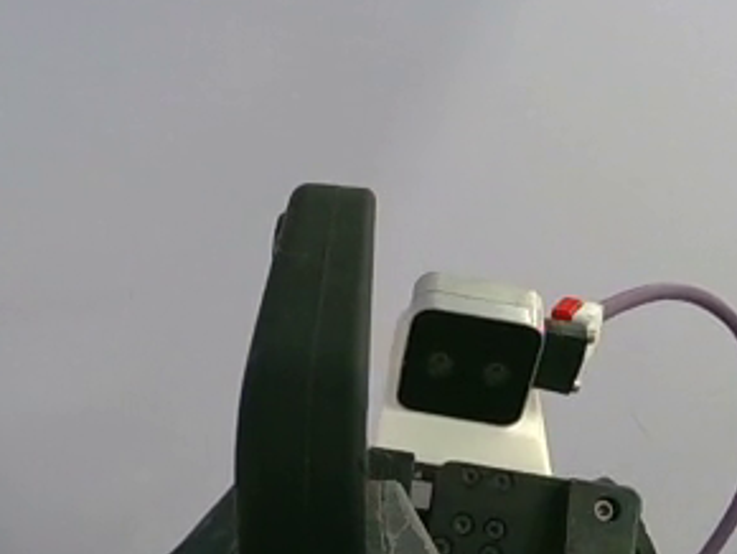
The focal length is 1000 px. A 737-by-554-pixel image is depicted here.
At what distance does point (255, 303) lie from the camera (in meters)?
0.835

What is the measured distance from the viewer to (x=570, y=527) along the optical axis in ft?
0.955

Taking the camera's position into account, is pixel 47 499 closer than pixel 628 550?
No

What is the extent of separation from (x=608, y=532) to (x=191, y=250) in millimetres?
584

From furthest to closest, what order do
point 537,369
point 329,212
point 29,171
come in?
point 29,171
point 537,369
point 329,212

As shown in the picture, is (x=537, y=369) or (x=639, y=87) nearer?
(x=537, y=369)

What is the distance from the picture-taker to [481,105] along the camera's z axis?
0.843 meters

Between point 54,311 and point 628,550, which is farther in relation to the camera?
point 54,311

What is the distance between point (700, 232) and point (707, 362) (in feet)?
0.377

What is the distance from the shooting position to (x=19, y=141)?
809mm

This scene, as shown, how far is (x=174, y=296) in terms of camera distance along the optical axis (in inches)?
32.60

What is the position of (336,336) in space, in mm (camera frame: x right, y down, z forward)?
(-3, 6, 102)

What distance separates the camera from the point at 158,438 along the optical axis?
83.4 cm

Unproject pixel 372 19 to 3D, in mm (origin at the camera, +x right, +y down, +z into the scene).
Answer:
(3, -205, 829)

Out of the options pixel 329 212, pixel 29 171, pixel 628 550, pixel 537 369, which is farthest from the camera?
pixel 29 171

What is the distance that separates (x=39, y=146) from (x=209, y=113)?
5.45 inches

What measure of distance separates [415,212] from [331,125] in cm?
9.8

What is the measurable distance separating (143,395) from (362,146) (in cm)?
27.5

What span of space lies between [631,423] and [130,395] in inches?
17.19

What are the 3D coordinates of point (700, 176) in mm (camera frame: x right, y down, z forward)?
(281, -84, 863)

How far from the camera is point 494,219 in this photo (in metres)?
0.851

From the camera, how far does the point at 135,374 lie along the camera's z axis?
82.9 centimetres

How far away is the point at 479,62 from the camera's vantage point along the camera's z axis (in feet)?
2.756
